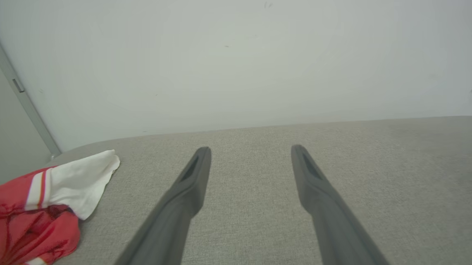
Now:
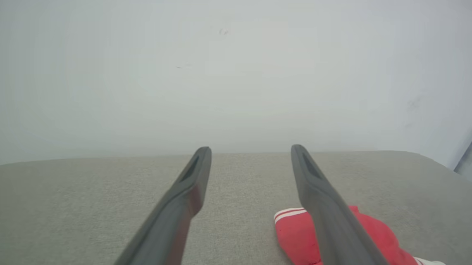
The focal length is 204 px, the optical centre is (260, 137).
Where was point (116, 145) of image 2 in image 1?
[178, 125]
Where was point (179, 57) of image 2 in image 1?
[229, 37]
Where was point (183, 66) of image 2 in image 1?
[233, 44]
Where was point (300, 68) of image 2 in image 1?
[349, 34]
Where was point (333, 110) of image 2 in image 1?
[387, 76]
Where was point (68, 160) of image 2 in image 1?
[145, 136]
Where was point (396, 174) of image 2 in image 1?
[466, 136]
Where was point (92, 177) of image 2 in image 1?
[168, 146]
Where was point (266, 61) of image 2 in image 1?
[313, 30]
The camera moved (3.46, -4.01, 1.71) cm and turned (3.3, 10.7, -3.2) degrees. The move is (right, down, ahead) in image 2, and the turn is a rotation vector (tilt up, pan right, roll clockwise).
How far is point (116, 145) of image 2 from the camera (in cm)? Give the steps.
In image 1: (178, 125)
Lens distortion: small
With the camera's turn undone = (178, 125) rotated by (-3.3, -10.7, 3.2) degrees = (130, 130)
Parallax in y = 130 − 145 = -15 px
Pixels from centre = 130 − 137 = -7 px
Depth = (focal length × move down − pixels from centre × move ahead) / parallax = (204 × (-4.01) − (-7) × 1.71) / (-15) = (-818.04 − (-11.97)) / (-15) = -806.07 / (-15) = 53.7 cm
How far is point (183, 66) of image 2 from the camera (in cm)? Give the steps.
In image 1: (233, 44)
Lens distortion: small
With the camera's turn undone = (233, 44) rotated by (-3.3, -10.7, 3.2) degrees = (199, 52)
Parallax in x = 199 − 183 = 16 px
Pixels from centre = 199 − 260 = -61 px
Depth = (focal length × move right − pixels from centre × move ahead) / parallax = (204 × 3.46 − (-61) × 1.71) / 16 = (705.84 − (-104.31)) / 16 = 810.15 / 16 = 50.6 cm
